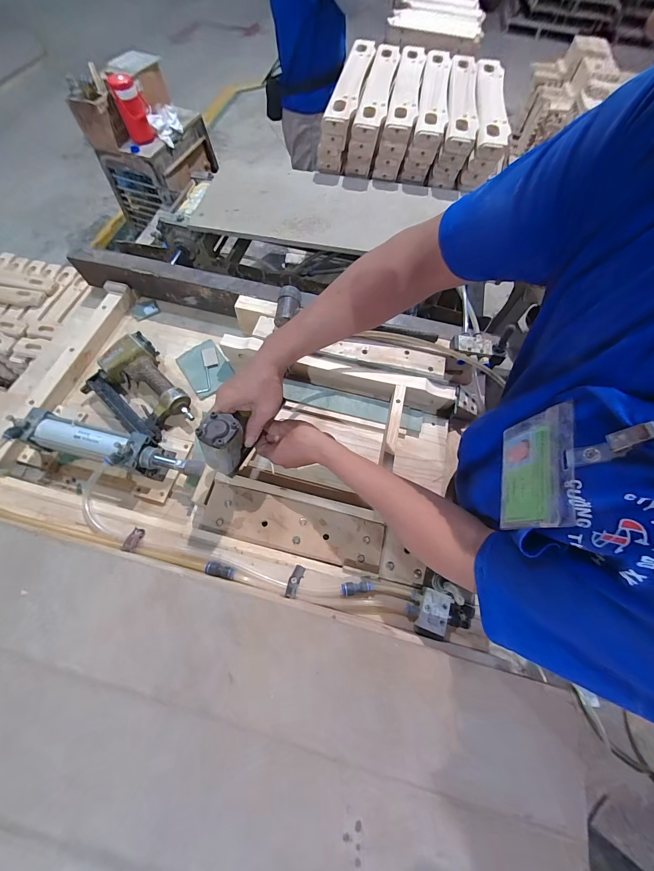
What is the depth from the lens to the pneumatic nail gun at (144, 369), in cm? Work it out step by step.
Edge pixels: (115, 342), (193, 420)
True size parallel to the image plane ≈ 22.0 cm
Apparent size = √((193 - 115)² + (420 - 342)²) = 110 px
Focal length ≈ 310 px
Distance = focal length · true size / apparent size = 310 · 22.0 / 110 = 62.0 cm
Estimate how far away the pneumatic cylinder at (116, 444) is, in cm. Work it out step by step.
Edge pixels: (13, 422), (202, 469)
True size parallel to the image plane ≈ 34.2 cm
Apparent size = √((202 - 13)² + (469 - 422)²) = 195 px
Distance = focal length · true size / apparent size = 310 · 34.2 / 195 = 54.4 cm
